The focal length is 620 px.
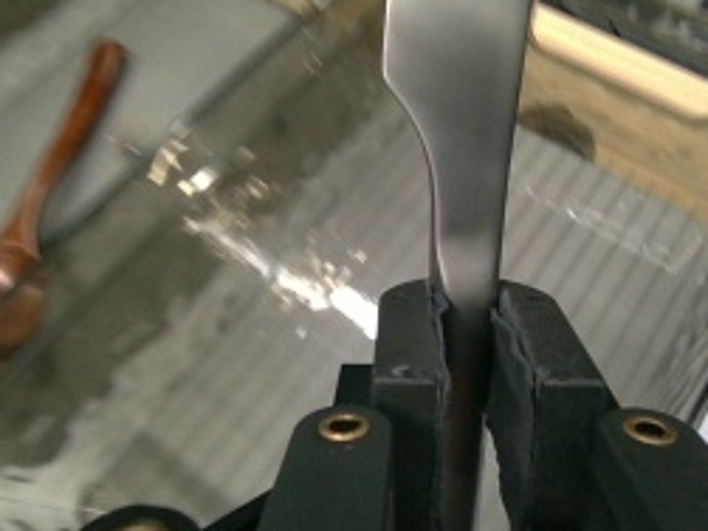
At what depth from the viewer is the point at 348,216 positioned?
267 mm

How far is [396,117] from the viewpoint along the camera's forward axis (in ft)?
0.932

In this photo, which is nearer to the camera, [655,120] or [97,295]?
[97,295]

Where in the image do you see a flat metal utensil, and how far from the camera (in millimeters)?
[458,103], 86 millimeters

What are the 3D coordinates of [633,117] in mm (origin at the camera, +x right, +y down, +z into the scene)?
(119, -63, 255)

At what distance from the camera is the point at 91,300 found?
0.184m

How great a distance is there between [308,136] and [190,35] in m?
0.137

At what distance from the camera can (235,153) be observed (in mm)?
213

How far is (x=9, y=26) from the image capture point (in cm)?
31.5

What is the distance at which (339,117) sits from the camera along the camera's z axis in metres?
0.243

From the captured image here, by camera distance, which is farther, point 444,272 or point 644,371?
point 644,371

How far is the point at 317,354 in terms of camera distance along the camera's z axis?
0.789ft

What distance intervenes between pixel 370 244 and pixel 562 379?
191mm

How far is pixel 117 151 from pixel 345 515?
0.275m

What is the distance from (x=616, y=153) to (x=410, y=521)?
0.774ft

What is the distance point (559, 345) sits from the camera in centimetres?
7.9

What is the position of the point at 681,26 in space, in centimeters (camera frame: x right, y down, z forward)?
(11.8, -8.6, 21.4)
